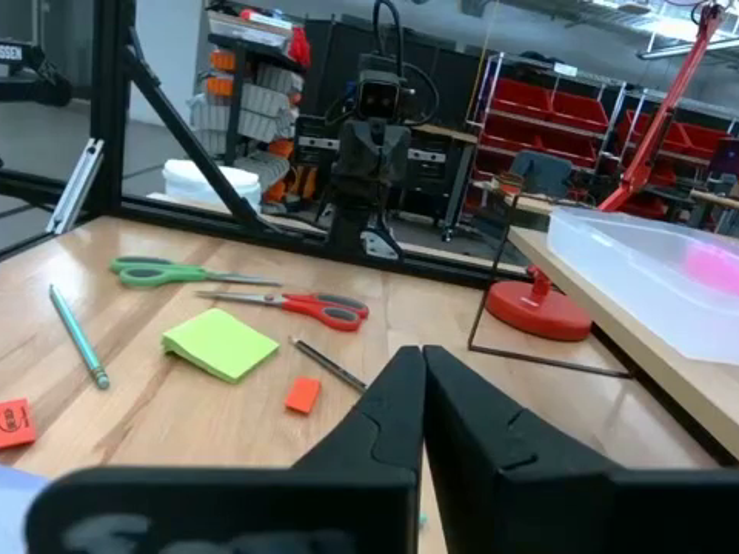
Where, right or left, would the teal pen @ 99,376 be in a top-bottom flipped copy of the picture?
left

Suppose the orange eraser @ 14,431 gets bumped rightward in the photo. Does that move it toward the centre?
yes

